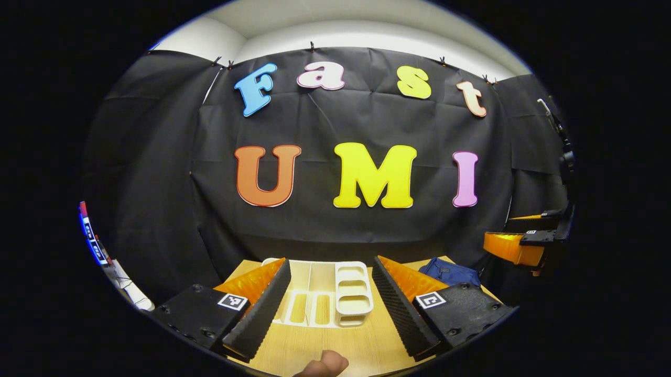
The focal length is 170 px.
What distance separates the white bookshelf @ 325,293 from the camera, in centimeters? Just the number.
51.4
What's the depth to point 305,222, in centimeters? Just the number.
80.4
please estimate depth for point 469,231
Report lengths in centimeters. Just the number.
59.2
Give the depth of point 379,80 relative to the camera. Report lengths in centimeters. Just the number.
70.7
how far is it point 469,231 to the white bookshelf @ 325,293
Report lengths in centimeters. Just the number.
73.3
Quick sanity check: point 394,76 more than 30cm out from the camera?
yes
